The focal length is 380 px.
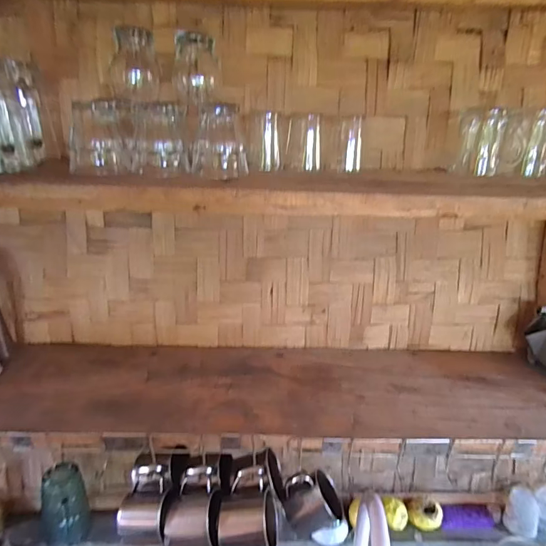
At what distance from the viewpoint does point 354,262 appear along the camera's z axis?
25.53 inches

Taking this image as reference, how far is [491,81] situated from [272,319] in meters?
0.518

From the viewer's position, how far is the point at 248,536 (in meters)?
0.470

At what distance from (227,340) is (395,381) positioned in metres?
0.287

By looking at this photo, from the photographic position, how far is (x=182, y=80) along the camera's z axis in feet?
1.819

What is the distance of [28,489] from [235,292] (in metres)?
0.560

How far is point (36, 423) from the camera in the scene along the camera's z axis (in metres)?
0.493

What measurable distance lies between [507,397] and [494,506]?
0.965 ft

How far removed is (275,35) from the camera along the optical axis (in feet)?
1.921

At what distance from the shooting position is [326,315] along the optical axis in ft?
2.181

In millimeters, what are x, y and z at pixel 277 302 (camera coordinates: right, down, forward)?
(8, 51, 658)

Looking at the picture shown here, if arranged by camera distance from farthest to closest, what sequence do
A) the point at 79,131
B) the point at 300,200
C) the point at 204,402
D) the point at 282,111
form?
1. the point at 282,111
2. the point at 204,402
3. the point at 79,131
4. the point at 300,200

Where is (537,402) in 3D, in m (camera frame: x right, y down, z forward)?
(0.393, 0.192, 0.567)

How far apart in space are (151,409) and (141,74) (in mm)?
469

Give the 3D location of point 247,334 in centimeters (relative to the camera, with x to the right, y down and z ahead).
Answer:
(-4.5, 10.9, 67.1)

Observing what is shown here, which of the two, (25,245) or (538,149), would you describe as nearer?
(538,149)

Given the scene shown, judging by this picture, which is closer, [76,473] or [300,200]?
[300,200]

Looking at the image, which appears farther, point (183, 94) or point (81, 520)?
point (81, 520)

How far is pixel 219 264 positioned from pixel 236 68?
0.312 metres

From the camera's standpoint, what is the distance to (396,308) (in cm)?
66.3

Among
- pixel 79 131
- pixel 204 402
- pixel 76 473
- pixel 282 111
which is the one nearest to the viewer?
pixel 79 131

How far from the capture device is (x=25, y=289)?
2.122 feet

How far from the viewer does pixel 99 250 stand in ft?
2.106
